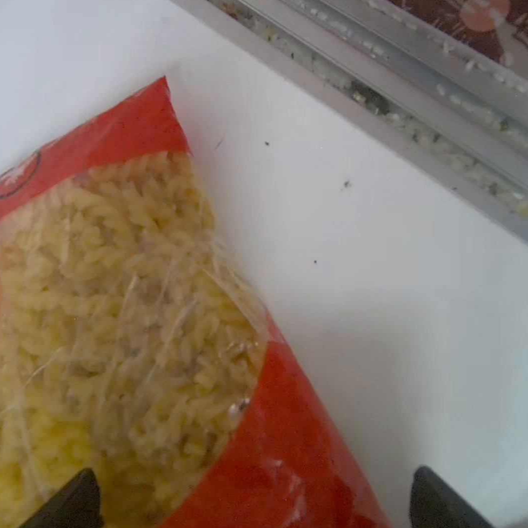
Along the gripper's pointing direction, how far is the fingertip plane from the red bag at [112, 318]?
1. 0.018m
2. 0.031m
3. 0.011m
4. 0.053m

2

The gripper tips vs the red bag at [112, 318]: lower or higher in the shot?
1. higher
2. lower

2

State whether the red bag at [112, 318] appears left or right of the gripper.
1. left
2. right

1

